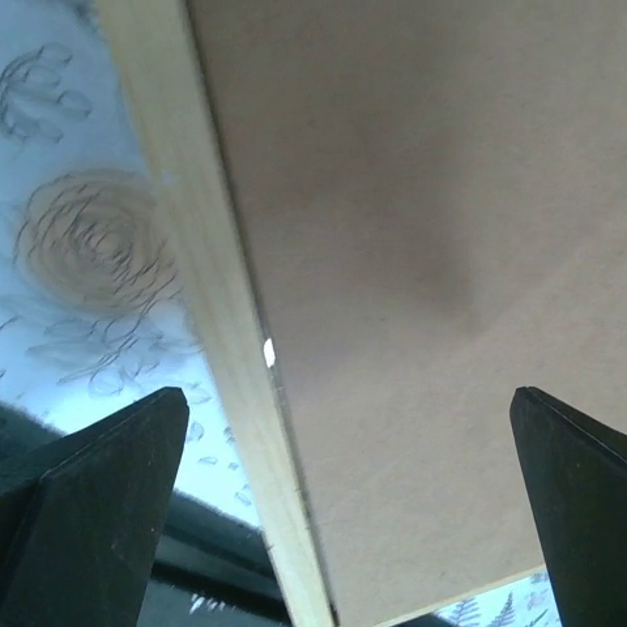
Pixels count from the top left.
Query: Gripper pointing at the brown backing board at pixel (574, 190) with under 3 centimetres of offset from its axis?
Result: nope
Query: How far ahead of the fingertips, along the gripper's axis, is the brown backing board at pixel (574, 190)? Answer in cm.
Result: around 4.6 centimetres
